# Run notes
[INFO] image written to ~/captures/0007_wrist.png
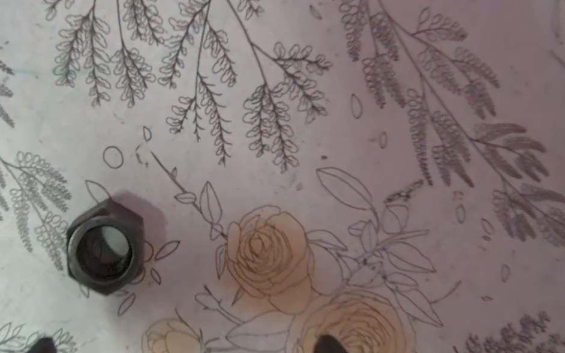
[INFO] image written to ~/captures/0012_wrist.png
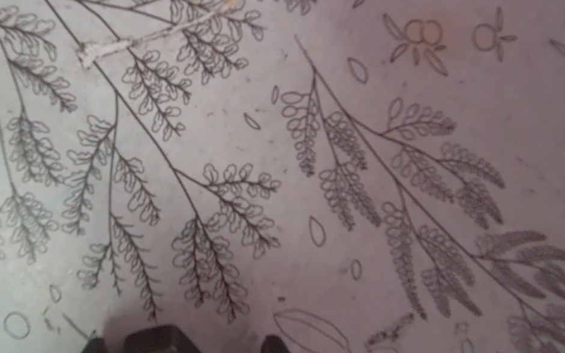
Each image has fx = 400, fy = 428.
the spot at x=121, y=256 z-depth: 9 cm
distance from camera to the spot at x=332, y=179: 10 cm
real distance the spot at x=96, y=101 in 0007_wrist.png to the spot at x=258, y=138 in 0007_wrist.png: 5 cm
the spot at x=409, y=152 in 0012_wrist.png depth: 11 cm
